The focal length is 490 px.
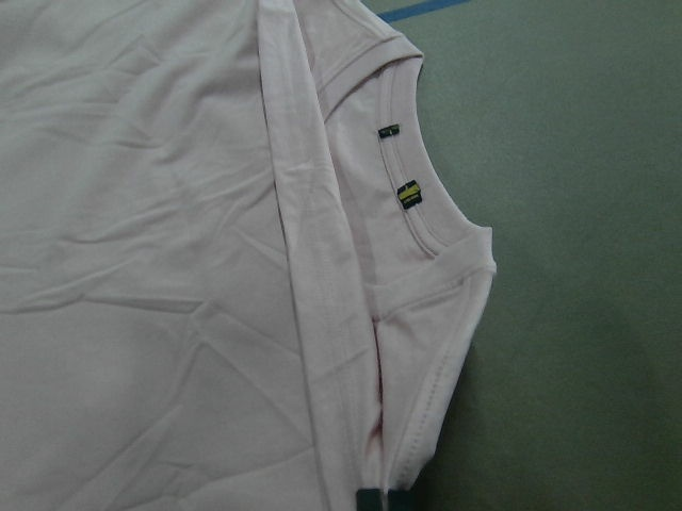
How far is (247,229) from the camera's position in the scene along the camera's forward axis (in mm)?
268

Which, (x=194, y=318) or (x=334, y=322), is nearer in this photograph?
(x=334, y=322)

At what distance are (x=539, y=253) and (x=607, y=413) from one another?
0.258 ft

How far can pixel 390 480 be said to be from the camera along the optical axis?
0.18m

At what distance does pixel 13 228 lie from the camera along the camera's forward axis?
0.29 m

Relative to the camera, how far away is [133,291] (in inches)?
10.33

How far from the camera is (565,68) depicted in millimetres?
290

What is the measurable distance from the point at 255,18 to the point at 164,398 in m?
0.25

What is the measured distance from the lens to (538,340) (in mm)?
230

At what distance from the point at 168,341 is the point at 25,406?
79mm

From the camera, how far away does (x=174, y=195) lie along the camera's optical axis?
0.931ft

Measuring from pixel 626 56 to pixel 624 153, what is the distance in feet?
0.23

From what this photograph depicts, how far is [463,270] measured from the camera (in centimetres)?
22.1

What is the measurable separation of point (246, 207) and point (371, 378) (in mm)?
121

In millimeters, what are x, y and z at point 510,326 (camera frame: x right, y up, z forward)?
(80, -34, 234)

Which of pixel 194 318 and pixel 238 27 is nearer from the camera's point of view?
pixel 194 318

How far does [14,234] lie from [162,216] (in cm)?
9.2

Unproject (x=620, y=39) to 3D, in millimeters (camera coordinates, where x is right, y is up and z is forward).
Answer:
(166, 128, 293)

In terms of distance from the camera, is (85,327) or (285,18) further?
(285,18)

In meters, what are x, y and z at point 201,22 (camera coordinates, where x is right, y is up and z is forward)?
(-0.097, 0.160, 0.341)

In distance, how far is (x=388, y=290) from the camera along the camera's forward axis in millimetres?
233

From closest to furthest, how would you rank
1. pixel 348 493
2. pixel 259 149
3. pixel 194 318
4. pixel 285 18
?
1. pixel 348 493
2. pixel 194 318
3. pixel 259 149
4. pixel 285 18

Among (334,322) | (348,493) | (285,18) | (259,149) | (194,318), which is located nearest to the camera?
(348,493)
